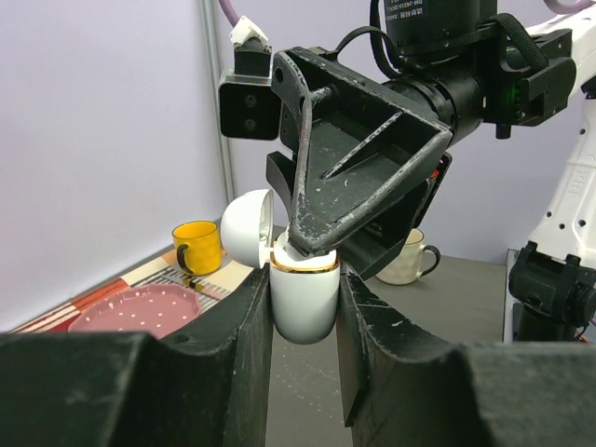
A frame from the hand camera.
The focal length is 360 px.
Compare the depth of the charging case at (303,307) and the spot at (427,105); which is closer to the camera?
the charging case at (303,307)
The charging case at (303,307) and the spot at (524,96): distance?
approx. 218 millimetres
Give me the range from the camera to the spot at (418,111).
approx. 159 millimetres
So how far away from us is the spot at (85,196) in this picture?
approx. 700 millimetres
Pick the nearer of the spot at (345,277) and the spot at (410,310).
the spot at (345,277)
